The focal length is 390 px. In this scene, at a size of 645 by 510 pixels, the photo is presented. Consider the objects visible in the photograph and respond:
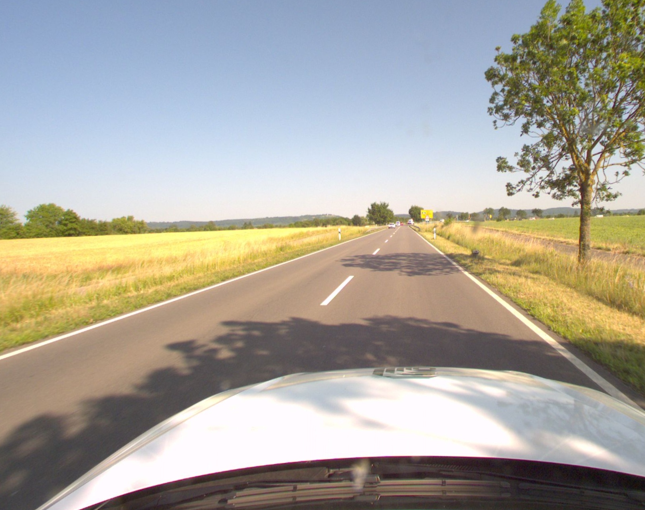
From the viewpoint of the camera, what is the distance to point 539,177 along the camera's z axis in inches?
464

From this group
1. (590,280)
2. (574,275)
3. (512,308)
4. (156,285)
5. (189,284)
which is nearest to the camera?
(512,308)

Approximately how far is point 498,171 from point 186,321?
332 inches

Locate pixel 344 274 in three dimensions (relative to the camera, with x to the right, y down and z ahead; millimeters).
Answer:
(728, 587, 11814)

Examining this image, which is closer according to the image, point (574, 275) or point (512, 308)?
point (512, 308)

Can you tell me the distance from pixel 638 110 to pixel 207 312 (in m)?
10.8

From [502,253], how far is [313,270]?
33.3 feet

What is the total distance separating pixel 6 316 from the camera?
8.37 meters

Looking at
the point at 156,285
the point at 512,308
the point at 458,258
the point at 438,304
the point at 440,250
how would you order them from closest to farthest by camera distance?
1. the point at 512,308
2. the point at 438,304
3. the point at 156,285
4. the point at 458,258
5. the point at 440,250

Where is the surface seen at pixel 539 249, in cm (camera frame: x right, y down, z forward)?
(882, -16, 1443)

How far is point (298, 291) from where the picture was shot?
361 inches

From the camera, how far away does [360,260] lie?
16.1 m

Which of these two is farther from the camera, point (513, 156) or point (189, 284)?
point (189, 284)

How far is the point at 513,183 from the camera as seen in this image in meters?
11.2

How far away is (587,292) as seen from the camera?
7893mm

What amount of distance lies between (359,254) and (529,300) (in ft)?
42.4

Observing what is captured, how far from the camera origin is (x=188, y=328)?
254 inches

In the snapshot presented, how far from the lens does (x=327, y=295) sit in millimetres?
8657

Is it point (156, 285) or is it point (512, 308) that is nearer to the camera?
point (512, 308)

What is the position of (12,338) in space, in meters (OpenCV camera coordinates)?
(-4.14, 1.09, 6.43)

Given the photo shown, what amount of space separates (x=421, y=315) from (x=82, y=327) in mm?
5366

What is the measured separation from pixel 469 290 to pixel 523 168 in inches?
147

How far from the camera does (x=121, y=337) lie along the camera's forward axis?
6236 mm
